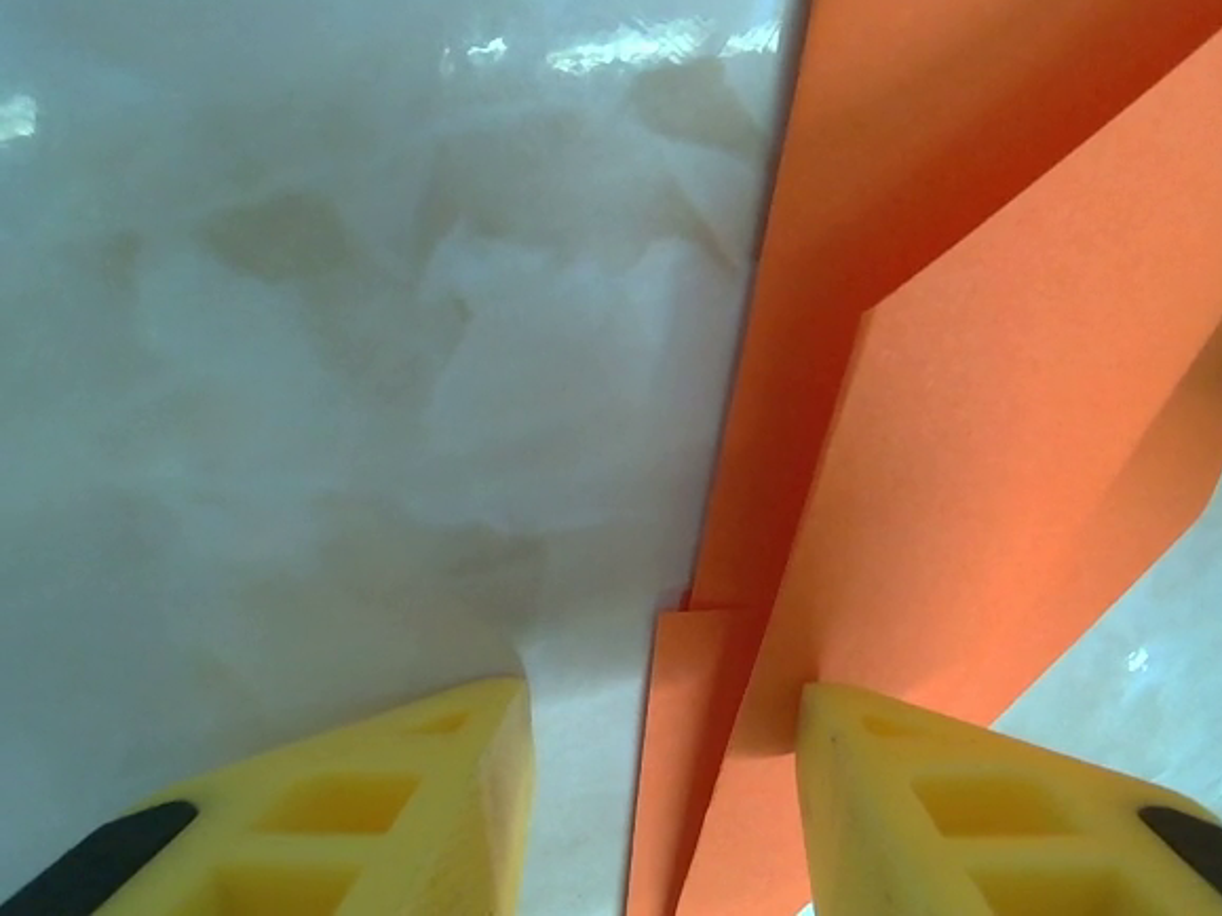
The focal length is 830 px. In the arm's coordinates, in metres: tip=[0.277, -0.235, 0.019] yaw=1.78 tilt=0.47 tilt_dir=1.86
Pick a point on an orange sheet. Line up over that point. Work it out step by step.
Orange sheet: at (1016, 461)
Spot straight below the gripper: (649, 691)
Error right in the picture ≈ 0.048 m
Error up in the picture ≈ 0.023 m
Picture right, in the arm's axes = (cos(yaw), sin(yaw)) = (cos(1.78), sin(1.78)) = (-0.208, 0.978)
Picture up, in the arm's axes = (-sin(yaw), cos(yaw)) = (-0.978, -0.208)
Move = error right · picture right + error up · picture up = 0.048 · (-0.208, 0.978) + 0.023 · (-0.978, -0.208) = (-0.032, 0.042) m
New position = tip + move = (0.277, -0.235) + (-0.032, 0.042) = (0.245, -0.193) m
Length of the move = √((-0.032)² + 0.042²) = 0.053 m
Lined up before moving (within 0.02 m)? 0.053 ≥ 0.02, so no
